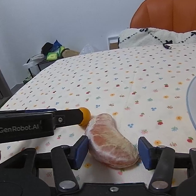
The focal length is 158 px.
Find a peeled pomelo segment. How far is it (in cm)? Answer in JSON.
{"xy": [111, 143], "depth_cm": 12.9}
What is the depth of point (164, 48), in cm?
41.7
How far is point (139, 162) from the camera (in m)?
0.15
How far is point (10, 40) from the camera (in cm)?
192.8
